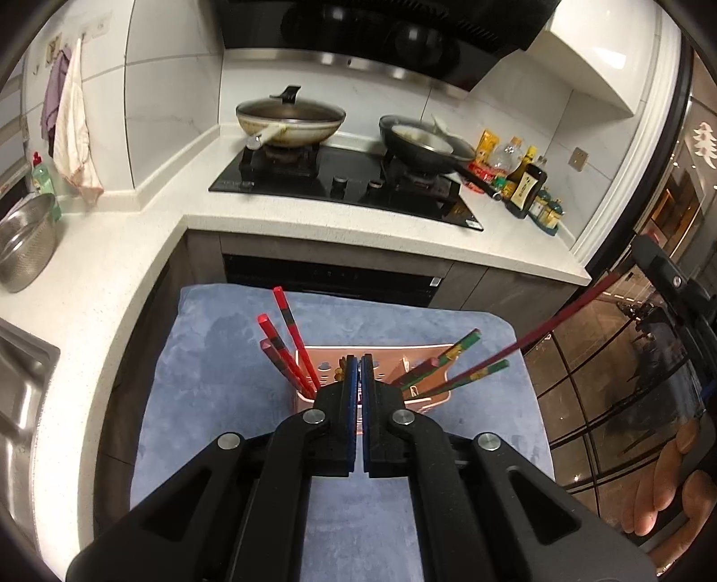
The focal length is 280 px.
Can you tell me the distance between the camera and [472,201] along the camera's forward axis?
2.924 feet

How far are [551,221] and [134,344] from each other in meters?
1.342

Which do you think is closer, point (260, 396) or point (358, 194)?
point (260, 396)

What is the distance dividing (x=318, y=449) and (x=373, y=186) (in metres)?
0.683

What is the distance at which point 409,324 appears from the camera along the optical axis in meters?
0.511

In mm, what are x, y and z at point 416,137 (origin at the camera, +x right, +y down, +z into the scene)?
(192, -520, 822)

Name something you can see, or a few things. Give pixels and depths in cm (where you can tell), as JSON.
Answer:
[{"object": "glass door", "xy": [628, 358]}, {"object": "blue cloth", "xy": [215, 358], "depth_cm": 37.6}, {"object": "blue mat", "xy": [202, 385], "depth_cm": 34.2}]

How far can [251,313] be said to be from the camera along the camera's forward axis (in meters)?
0.449

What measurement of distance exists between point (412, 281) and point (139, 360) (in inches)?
26.62

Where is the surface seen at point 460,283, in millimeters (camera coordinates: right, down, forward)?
(293, -21, 764)

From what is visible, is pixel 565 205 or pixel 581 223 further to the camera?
pixel 565 205

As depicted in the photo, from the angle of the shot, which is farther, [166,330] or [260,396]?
[166,330]

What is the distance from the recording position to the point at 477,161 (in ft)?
3.143

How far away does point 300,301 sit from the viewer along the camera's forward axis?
0.491 meters

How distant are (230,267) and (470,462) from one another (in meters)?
0.704

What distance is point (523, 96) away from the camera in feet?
2.611

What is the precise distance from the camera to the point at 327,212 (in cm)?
61.2

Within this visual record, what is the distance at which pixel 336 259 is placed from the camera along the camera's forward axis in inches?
25.96
